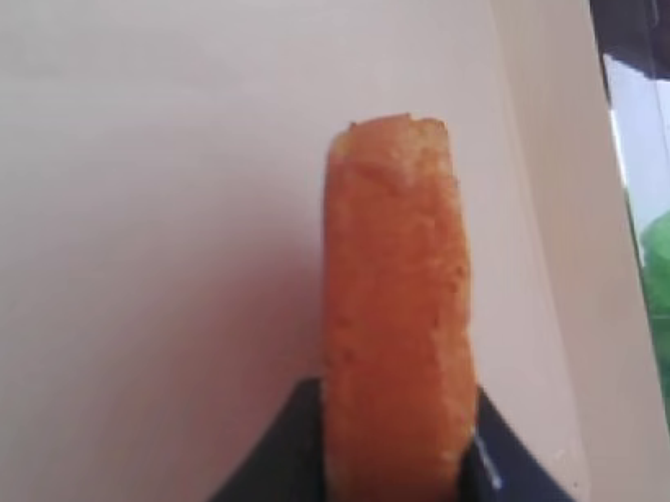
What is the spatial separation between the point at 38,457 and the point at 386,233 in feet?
0.252

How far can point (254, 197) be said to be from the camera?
159 mm

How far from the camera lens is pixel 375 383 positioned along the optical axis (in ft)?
0.279

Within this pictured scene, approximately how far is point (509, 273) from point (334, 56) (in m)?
0.078

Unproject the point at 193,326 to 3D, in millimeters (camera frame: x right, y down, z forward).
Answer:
(-26, 14, 151)

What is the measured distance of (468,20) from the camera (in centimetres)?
20.0

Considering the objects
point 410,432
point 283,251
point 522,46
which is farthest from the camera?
point 522,46

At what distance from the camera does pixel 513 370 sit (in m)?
0.214

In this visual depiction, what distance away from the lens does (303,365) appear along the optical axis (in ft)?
0.548

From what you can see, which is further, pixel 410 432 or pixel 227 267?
pixel 227 267

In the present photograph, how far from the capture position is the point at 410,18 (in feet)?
0.614

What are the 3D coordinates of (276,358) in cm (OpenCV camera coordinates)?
(-1.2, 2.2, 16.3)

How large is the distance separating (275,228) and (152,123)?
0.032 metres

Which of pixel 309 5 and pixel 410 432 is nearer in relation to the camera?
pixel 410 432

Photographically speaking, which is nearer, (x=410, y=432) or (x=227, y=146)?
(x=410, y=432)

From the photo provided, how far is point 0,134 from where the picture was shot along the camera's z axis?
0.423ft

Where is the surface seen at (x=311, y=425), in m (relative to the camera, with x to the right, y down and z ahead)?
(-0.003, 0.022, 0.101)

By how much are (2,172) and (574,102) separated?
14.1 cm

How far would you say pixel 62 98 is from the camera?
0.135 meters

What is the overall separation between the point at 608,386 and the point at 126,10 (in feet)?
0.537

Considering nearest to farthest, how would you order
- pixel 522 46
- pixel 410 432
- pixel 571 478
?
pixel 410 432, pixel 522 46, pixel 571 478

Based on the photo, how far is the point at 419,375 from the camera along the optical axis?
0.278ft

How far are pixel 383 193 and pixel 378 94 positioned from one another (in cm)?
9.3
